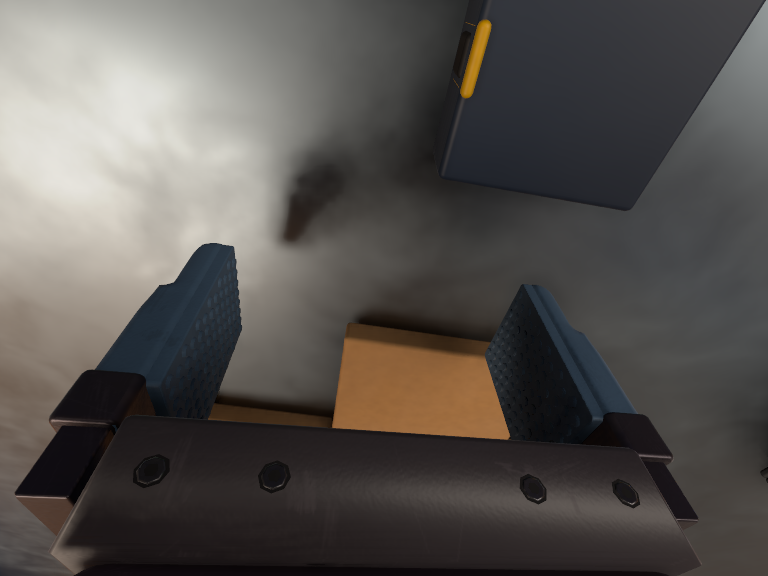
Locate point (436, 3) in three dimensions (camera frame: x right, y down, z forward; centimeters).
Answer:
(1.4, -7.7, 9.9)

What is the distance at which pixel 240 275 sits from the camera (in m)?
0.159

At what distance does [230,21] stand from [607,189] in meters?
0.117

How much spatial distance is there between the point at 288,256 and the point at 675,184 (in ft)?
0.478

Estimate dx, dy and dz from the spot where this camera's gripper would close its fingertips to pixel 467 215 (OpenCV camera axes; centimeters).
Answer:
(3.4, -3.4, 0.6)

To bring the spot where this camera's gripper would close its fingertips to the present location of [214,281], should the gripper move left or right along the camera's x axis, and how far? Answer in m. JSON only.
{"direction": "left", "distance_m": 0.043}

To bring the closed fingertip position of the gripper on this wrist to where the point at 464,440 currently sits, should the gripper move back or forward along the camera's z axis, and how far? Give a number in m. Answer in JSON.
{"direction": "back", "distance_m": 0.064}

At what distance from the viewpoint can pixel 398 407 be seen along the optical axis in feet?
0.624

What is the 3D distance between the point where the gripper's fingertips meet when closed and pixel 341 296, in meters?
0.037

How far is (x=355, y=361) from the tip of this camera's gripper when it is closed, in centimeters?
4.7

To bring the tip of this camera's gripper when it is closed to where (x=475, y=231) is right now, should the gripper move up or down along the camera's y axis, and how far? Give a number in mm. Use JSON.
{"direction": "up", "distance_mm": 29}

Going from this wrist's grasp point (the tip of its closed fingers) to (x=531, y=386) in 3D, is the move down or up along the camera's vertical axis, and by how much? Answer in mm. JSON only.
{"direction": "down", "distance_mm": 24}

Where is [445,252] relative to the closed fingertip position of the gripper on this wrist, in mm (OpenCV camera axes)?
(28, -21, 17)

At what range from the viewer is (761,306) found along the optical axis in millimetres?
160

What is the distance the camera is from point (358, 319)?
173 mm

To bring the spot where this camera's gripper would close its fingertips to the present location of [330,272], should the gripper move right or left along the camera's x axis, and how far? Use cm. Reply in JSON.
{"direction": "left", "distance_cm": 2.0}

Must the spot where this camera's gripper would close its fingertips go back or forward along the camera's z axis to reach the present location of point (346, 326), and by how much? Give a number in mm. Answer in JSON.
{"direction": "forward", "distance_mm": 37}

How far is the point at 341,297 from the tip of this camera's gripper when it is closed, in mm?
37

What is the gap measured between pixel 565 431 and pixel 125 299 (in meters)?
0.186

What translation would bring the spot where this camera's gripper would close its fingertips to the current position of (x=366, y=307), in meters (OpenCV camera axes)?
(-0.005, 0.002, 0.037)
